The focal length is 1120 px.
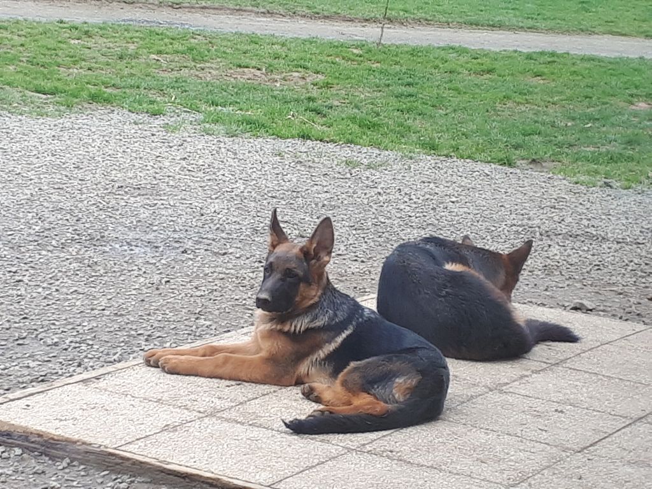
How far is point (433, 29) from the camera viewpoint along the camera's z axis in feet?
96.4

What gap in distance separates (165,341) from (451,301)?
1764mm

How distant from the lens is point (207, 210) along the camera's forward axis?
1081cm

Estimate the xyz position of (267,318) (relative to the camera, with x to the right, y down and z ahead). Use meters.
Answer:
(-0.32, 0.41, 6.13)

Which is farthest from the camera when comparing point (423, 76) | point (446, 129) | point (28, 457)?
point (423, 76)

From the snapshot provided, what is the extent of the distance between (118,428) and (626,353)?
11.2 feet

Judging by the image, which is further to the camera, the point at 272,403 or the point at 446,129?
the point at 446,129

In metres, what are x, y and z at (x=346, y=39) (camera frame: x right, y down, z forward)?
(0.44, -4.48, 24.42)

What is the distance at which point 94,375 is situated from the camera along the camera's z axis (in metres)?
6.03

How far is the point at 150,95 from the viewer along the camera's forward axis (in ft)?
55.2

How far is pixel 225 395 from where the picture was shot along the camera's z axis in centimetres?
578

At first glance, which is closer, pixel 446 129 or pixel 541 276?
pixel 541 276

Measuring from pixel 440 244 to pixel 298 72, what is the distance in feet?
42.0

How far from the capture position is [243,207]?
36.3 feet

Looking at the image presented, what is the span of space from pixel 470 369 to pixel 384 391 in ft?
3.92

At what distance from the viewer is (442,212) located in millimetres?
11594

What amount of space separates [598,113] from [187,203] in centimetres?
975

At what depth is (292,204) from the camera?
1138 centimetres

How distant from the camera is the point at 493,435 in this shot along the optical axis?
538 cm

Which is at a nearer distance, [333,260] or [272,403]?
[272,403]

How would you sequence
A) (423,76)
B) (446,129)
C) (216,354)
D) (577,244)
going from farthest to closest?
1. (423,76)
2. (446,129)
3. (577,244)
4. (216,354)

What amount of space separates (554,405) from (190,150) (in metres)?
8.37

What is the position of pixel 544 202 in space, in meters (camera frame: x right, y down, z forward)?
(2.45, -0.47, 12.54)
